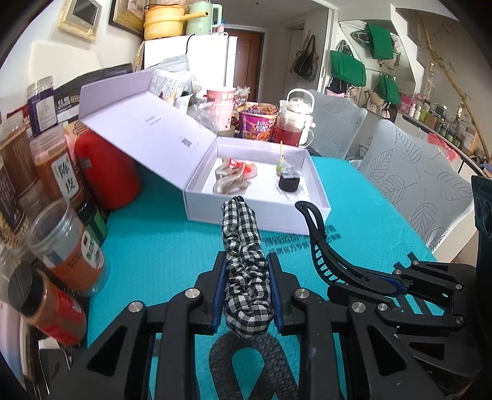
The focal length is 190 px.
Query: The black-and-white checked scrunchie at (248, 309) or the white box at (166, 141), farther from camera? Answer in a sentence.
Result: Comparing how far the black-and-white checked scrunchie at (248, 309) and the white box at (166, 141) are from the camera, the farther is the white box.
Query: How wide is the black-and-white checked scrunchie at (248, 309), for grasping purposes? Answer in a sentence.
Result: The breadth of the black-and-white checked scrunchie at (248, 309) is about 0.023 meters.
